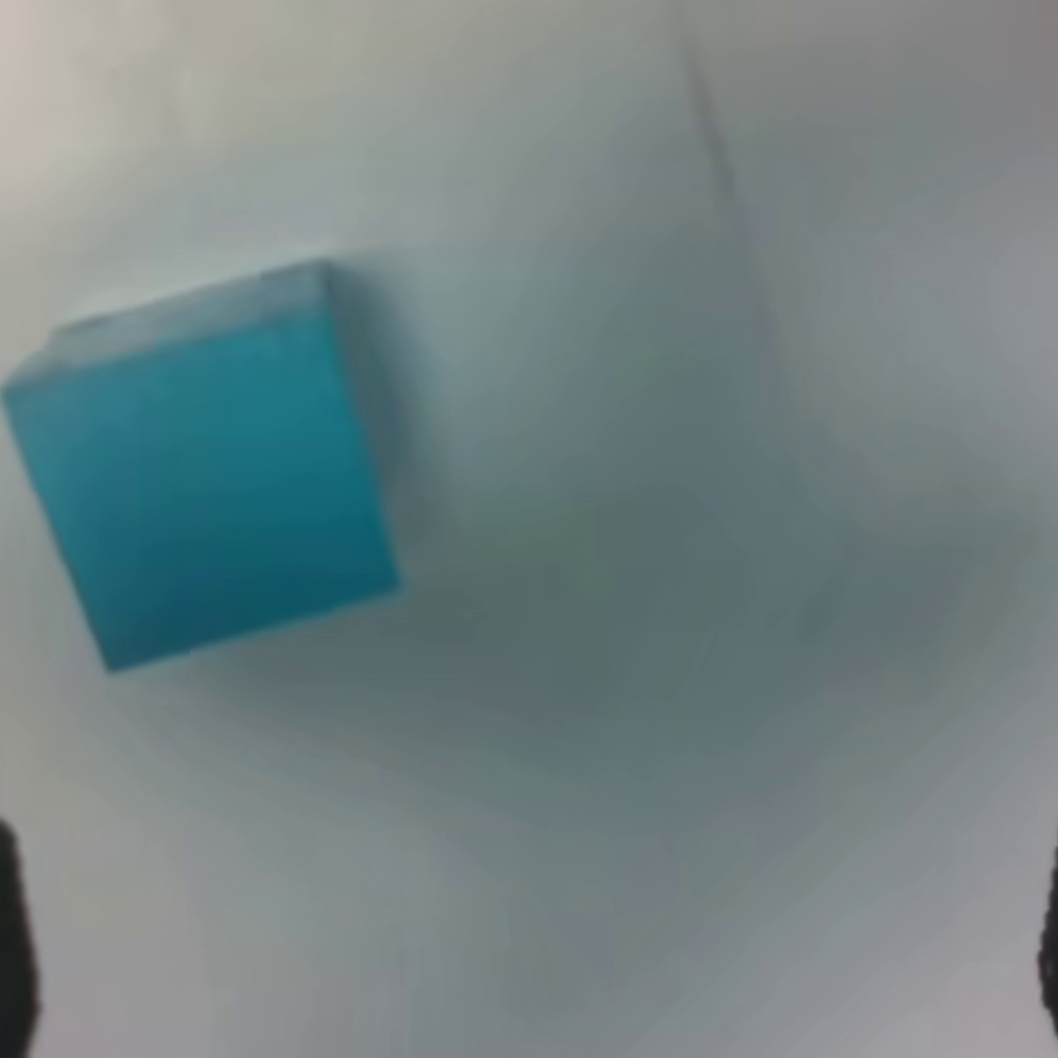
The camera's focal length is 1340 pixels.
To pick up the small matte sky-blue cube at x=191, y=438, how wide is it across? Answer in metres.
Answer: 0.039 metres.
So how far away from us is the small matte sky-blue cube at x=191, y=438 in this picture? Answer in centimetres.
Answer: 16.3 centimetres.
